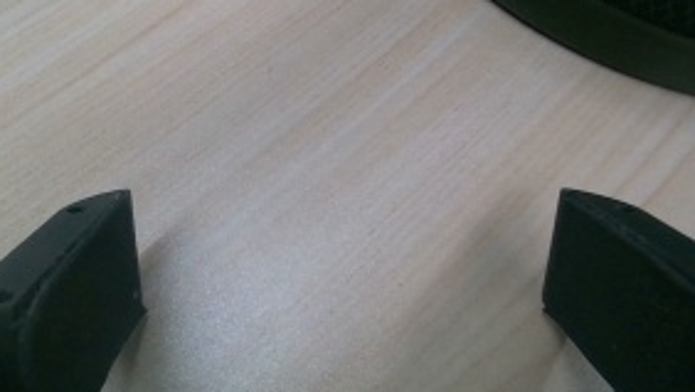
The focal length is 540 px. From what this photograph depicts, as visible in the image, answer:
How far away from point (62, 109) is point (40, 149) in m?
0.012

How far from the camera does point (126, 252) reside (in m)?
0.087

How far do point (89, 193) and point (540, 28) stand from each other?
0.129m

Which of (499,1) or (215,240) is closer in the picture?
(215,240)

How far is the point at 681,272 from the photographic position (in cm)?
7.3

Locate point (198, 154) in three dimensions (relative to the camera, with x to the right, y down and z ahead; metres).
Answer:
(-0.037, -0.010, 0.129)

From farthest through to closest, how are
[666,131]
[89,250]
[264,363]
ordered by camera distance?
[666,131]
[264,363]
[89,250]

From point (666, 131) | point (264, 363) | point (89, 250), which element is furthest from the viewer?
point (666, 131)

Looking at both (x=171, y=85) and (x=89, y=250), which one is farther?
(x=171, y=85)

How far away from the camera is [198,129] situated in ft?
0.435

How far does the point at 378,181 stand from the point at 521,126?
0.041 m

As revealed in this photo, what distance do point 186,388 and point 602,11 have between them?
0.138 meters

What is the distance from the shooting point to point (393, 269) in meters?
0.122

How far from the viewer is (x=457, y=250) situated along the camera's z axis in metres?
0.126

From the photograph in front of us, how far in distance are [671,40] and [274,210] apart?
0.109 m

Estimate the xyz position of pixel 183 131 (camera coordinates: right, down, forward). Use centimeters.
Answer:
(-4.2, -1.6, 13.2)

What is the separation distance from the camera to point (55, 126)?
12.8 cm

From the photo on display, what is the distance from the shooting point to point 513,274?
0.125 m

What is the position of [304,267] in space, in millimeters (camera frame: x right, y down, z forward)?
(-10, 16, 120)

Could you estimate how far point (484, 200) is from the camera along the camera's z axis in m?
0.132

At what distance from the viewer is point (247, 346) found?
0.111 meters

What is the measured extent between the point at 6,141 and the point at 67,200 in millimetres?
25
